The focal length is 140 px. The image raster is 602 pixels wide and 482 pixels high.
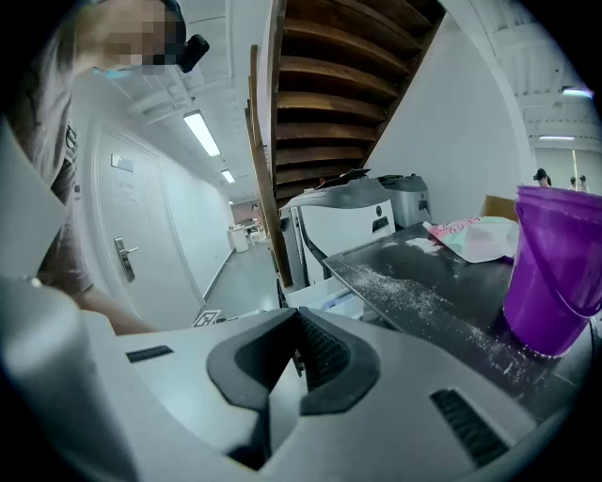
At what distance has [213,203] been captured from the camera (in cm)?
330.2

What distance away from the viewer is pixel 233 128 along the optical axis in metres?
1.899

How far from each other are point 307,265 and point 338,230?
313 millimetres

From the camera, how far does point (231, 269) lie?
113.14 inches

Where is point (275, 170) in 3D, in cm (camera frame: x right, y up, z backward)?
(-26.0, 71.0, -135.5)

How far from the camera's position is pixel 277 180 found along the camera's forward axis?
4.997ft

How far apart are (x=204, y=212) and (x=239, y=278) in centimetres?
157.2

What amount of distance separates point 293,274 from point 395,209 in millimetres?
935

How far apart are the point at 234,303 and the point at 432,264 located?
204.1 cm

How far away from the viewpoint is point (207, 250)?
2371mm

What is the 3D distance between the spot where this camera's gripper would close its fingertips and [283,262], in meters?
1.679

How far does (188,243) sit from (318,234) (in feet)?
6.680

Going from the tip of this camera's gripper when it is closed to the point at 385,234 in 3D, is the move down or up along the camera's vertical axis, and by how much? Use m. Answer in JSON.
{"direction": "up", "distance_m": 0.080}

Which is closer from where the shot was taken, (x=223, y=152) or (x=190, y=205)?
(x=190, y=205)

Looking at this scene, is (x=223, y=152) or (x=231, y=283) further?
(x=223, y=152)

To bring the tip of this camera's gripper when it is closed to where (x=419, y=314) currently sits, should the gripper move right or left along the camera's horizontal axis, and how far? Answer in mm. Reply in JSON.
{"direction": "right", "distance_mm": 170}

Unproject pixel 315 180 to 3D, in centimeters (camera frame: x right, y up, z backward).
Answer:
(19.2, 77.0, -173.4)

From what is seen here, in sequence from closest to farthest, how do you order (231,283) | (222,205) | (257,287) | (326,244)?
(326,244) → (257,287) → (231,283) → (222,205)

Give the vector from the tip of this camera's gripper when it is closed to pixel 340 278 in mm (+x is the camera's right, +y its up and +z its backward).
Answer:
(95, -30, -190)

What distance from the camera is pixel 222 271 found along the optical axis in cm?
280.8

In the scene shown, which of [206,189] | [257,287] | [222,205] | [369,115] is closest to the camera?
[369,115]

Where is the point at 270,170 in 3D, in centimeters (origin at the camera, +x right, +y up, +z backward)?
(-32.2, 74.1, -141.0)

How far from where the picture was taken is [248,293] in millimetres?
1901

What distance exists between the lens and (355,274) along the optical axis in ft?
0.968

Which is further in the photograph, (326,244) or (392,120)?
(392,120)

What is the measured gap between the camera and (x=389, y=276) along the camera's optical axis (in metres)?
0.254

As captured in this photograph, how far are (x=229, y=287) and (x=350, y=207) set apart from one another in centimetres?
228.4
